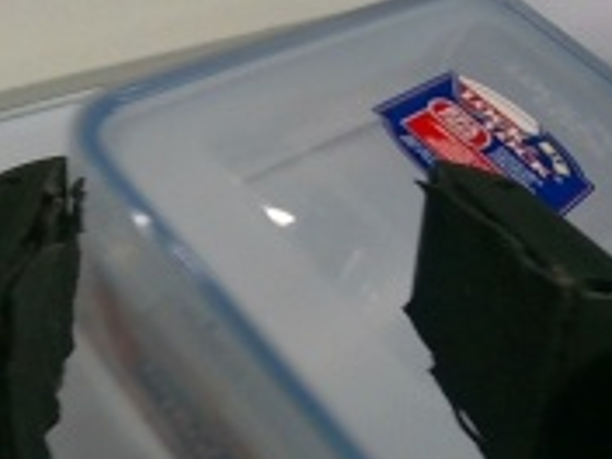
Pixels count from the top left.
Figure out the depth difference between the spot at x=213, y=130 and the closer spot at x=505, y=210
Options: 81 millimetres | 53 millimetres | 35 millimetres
81 millimetres

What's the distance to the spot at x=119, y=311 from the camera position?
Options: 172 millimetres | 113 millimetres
172 millimetres

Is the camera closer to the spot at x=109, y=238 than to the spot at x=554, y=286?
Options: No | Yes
No

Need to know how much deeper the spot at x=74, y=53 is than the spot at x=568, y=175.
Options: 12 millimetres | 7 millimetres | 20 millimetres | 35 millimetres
35 millimetres

